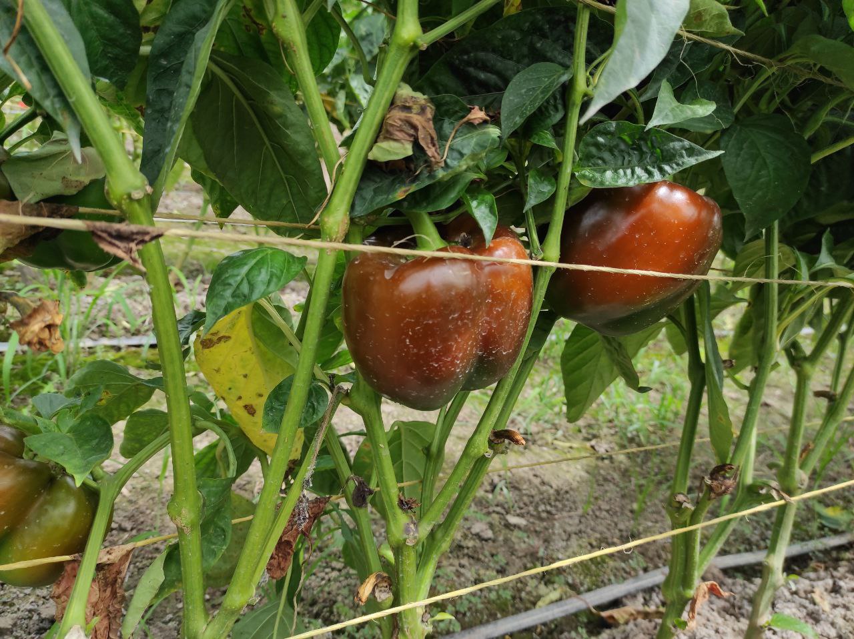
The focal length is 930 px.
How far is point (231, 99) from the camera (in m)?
0.47
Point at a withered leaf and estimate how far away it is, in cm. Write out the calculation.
Position in the image: (407, 128)
Opposite edges: (400, 158), (416, 91)
Span in the image = √((416 − 400)² + (158 − 91)²) = 69 px
True span ≈ 2.9 cm
Distance = focal length × true span / span in the image = 930 × 2.9 / 69 = 39.1 cm
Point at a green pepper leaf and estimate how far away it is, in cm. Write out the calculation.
Position in the image: (634, 155)
Opposite edges: (579, 157), (720, 152)
Span in the image = √((720 − 579)² + (157 − 152)²) = 141 px
True span ≈ 6.8 cm
Distance = focal length × true span / span in the image = 930 × 6.8 / 141 = 44.9 cm
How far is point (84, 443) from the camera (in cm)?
44.0
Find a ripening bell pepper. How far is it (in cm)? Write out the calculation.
Position in the image: (438, 317)
Opposite edges: (353, 356), (531, 274)
Span in the image = √((531 − 353)² + (356 − 274)²) = 196 px
True span ≈ 8.7 cm
Distance = focal length × true span / span in the image = 930 × 8.7 / 196 = 41.3 cm
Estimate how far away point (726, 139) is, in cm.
51.2
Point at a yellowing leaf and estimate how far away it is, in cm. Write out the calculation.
Position in the image: (245, 371)
Opposite edges: (223, 319), (291, 457)
Span in the image = √((291 − 223)² + (457 − 319)²) = 154 px
True span ≈ 8.8 cm
Distance = focal length × true span / span in the image = 930 × 8.8 / 154 = 53.1 cm
